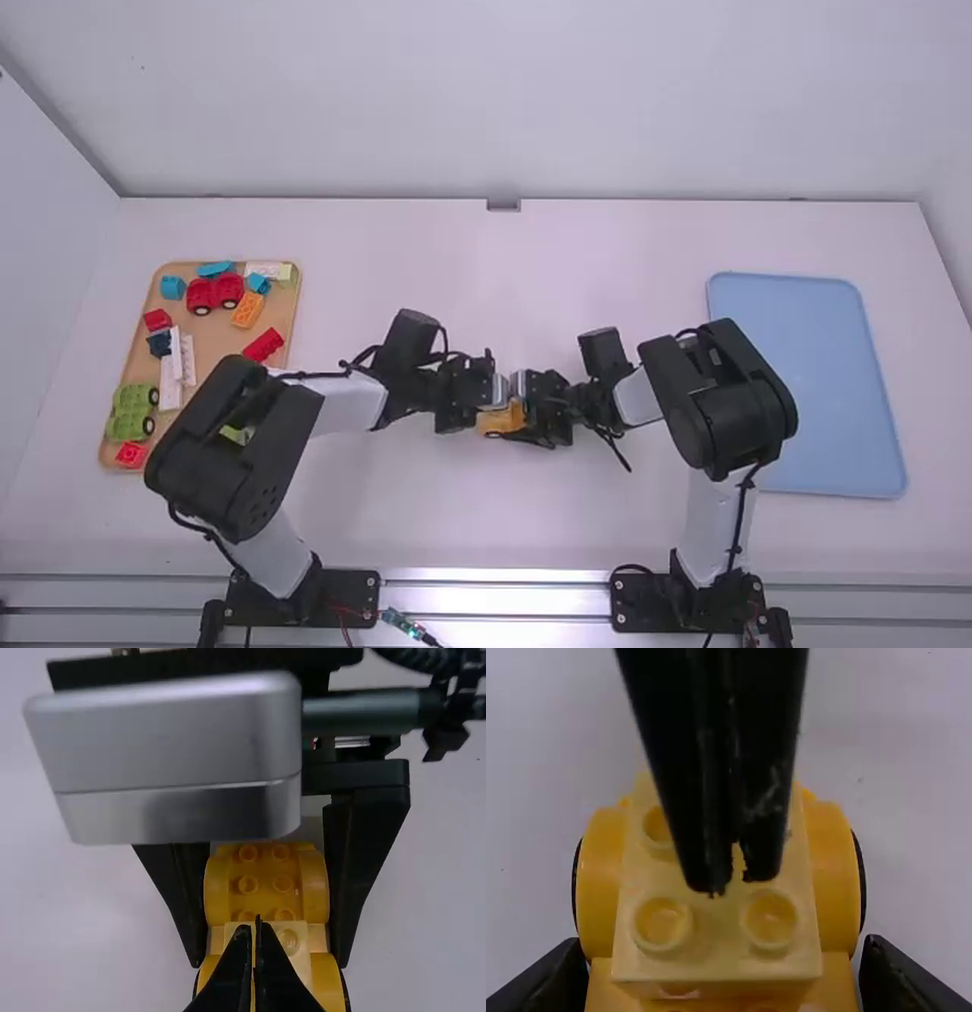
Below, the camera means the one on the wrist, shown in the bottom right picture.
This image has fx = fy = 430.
What's the depth to the paler yellow block seen at 713,945 (millimetres)? No need to be exact. Leave out the unit. 68
Need the left-right offset of the paler yellow block seen at 713,945 wrt the fingertips. (Unit: millimetres) No need to be exact. Leave out the unit. Count right as positive. -2
